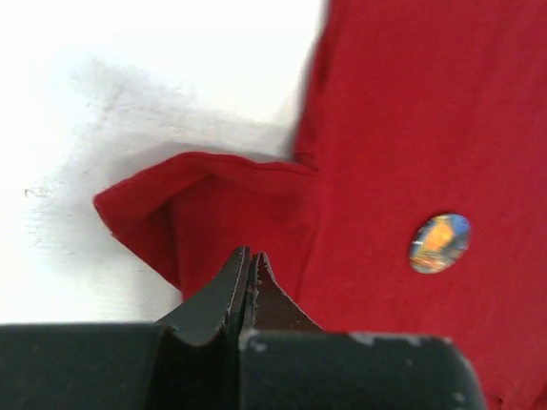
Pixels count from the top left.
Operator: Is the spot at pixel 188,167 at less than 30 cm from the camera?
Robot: yes
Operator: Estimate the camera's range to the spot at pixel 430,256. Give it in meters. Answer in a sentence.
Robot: Seen from the camera, the spot at pixel 430,256 lies at a depth of 0.240 m.
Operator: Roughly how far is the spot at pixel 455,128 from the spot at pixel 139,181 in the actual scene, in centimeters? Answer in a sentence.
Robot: The vector from the spot at pixel 455,128 to the spot at pixel 139,181 has a length of 16.9 cm.
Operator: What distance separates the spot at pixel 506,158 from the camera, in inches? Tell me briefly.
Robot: The spot at pixel 506,158 sits 9.3 in from the camera.
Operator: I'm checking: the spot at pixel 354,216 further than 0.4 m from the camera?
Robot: no
